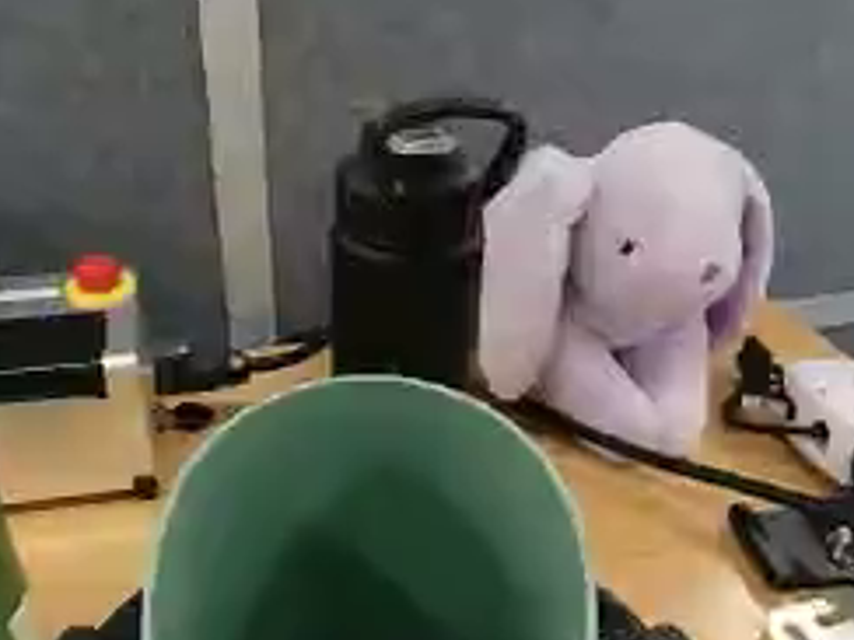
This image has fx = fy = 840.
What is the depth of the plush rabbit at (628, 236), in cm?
52.6
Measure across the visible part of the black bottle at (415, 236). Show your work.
True size ≈ 6.8 cm
Edge pixels: (333, 218), (480, 251)
Size in the image = √((480 − 333)² + (251 − 218)²) = 151 px
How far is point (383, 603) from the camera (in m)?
0.197
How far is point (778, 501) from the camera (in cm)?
50.5
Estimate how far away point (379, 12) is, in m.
0.604
